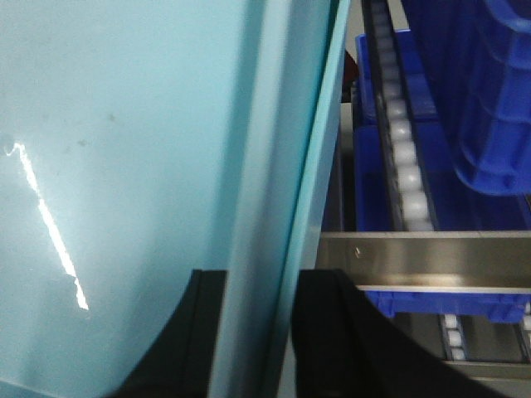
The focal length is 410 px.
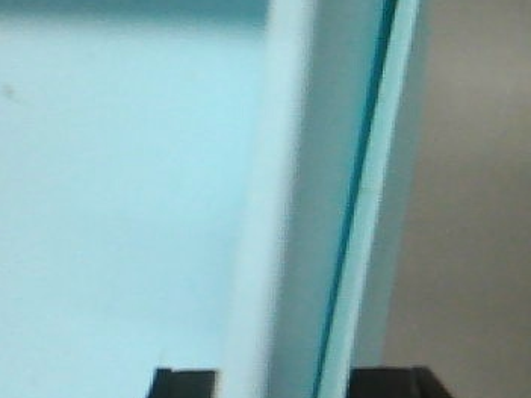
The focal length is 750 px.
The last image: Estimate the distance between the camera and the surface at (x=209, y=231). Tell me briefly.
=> Somewhere near 19.9 cm.
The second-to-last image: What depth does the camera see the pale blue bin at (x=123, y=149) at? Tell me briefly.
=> Depth: 19.6 cm.
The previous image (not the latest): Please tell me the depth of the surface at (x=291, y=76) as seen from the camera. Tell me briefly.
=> Roughly 11.2 cm.
